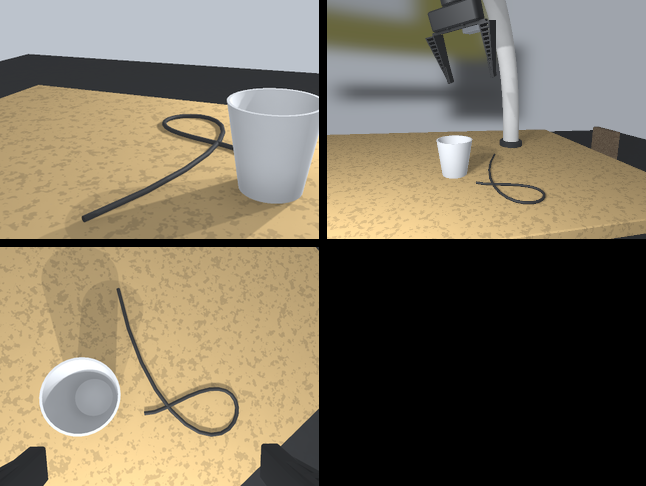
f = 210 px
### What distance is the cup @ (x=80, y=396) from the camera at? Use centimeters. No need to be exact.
32

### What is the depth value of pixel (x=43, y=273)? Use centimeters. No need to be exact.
35

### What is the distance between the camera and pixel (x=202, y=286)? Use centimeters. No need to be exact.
39

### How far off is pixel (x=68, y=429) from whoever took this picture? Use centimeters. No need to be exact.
24

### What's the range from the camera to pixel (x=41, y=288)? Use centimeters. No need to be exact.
35

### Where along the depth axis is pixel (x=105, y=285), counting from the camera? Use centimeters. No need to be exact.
36

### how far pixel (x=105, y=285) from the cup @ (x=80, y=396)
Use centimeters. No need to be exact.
20

